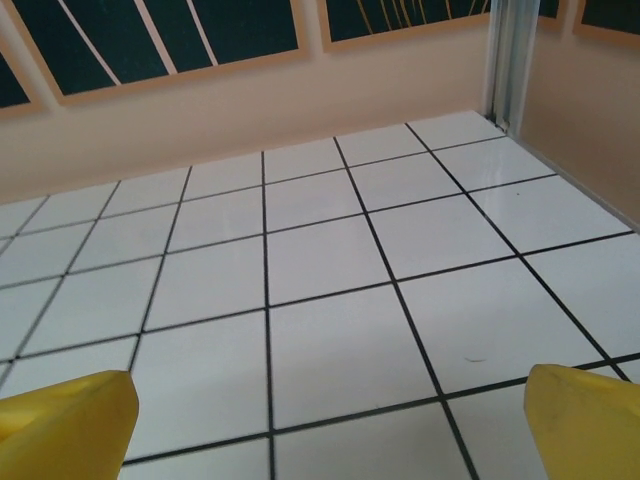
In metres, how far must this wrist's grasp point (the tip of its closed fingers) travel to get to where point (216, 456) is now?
0.163

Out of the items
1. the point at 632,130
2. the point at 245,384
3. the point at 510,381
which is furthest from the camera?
the point at 632,130

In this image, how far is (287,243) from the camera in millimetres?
366

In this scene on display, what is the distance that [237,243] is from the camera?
1.241 feet

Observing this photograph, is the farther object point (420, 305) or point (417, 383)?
point (420, 305)

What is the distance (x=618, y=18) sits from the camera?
0.367 m

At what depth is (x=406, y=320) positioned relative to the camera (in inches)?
10.77

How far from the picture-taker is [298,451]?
0.703ft

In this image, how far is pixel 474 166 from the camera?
1.386ft

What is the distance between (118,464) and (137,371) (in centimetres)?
20.7

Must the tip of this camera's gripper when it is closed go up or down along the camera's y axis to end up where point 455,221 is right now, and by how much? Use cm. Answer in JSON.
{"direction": "up", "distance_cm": 5.5}

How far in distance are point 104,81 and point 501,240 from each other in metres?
0.502

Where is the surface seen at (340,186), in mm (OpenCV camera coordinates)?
(23, -63, 432)

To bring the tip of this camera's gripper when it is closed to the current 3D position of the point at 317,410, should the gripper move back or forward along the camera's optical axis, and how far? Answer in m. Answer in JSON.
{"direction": "forward", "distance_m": 0.138}

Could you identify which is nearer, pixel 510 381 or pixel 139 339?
pixel 510 381

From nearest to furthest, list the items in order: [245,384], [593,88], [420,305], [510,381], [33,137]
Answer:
[510,381]
[245,384]
[420,305]
[593,88]
[33,137]

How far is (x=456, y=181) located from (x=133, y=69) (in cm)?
41.7

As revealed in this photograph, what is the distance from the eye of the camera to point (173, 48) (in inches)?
19.17

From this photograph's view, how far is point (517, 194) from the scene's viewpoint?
0.370 meters

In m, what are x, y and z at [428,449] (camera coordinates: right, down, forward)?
(0.057, 0.107, 0.205)

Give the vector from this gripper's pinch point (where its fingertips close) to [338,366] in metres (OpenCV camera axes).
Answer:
(0.010, 0.044, 0.160)

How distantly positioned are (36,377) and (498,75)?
0.611 m

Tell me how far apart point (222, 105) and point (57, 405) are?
0.513m

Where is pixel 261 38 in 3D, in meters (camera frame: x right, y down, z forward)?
(-0.073, -0.257, 0.492)

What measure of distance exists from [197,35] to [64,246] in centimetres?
29.4

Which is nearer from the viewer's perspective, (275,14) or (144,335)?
(144,335)

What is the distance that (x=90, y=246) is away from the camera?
41.5 centimetres
